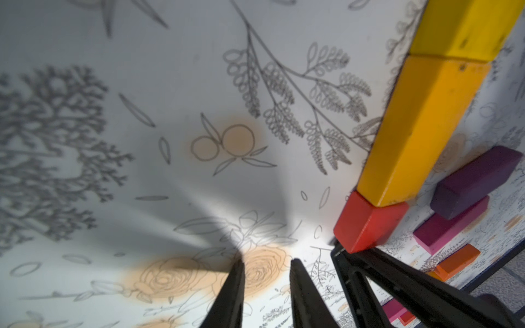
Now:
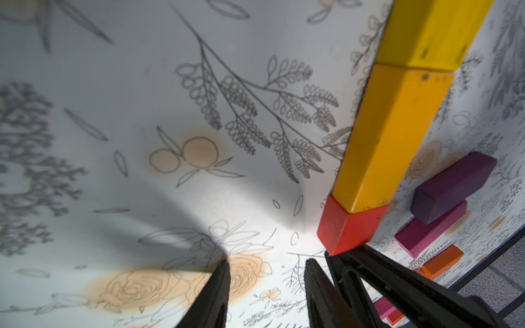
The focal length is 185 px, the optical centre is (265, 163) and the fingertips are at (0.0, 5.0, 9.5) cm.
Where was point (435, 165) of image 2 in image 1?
[458, 159]
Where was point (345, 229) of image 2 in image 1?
[369, 224]
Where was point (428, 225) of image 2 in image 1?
[449, 221]
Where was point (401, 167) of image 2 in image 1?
[430, 161]
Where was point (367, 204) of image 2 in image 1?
[394, 198]
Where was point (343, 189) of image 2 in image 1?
[369, 182]
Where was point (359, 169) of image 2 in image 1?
[388, 162]
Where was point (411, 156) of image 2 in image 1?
[441, 146]
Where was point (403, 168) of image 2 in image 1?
[431, 162]
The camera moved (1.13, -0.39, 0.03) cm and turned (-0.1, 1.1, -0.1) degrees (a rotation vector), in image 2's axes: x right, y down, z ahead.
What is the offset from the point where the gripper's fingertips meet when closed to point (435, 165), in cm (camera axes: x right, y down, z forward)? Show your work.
Match in image 1: (458, 159)
Lens distortion: small
Corrected for the turn = (458, 159) rotated by (0.1, -1.1, 0.1) degrees = (451, 159)
Shift in x = 451 - 435 = 16 px
Pixels from centre = 451 - 265 = 186 px
Depth = (focal length × move right - pixels from centre × move ahead) / shift = (185 × 1.13 - 186 × 0.03) / 16 = (209.05 - 5.58) / 16 = 203.47 / 16 = 12.7 cm
Right of the camera = (x - centre x) × depth / focal length = (435 - 265) × 12.7 / 185 = 11.7 cm
Down from the camera = (y - centre y) × depth / focal length = (165 - 163) × 12.7 / 185 = 0.1 cm
From the fingertips = (right, down, depth) - fingertips = (11.7, 0.1, 12.7) - (0.0, 5.0, 9.5) = (11.7, -4.9, 3.2) cm
If I closed now, would that point be between the fingertips? no
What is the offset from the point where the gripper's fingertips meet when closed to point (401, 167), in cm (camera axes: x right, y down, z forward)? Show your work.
Match in image 1: (430, 161)
Lens distortion: small
Corrected for the turn = (430, 161) rotated by (0.1, -1.1, 0.1) degrees = (424, 161)
Shift in x = 424 - 401 = 23 px
Pixels from centre = 424 - 265 = 159 px
Depth = (focal length × move right - pixels from centre × move ahead) / shift = (185 × 1.13 - 159 × 0.03) / 23 = (209.05 - 4.77) / 23 = 204.28 / 23 = 8.9 cm
Right of the camera = (x - centre x) × depth / focal length = (401 - 265) × 8.9 / 185 = 6.5 cm
Down from the camera = (y - centre y) × depth / focal length = (167 - 163) × 8.9 / 185 = 0.2 cm
From the fingertips = (right, down, depth) - fingertips = (6.5, 0.2, 8.9) - (0.0, 5.0, 9.5) = (6.5, -4.8, -0.6) cm
If I closed now, would that point be between the fingertips? no
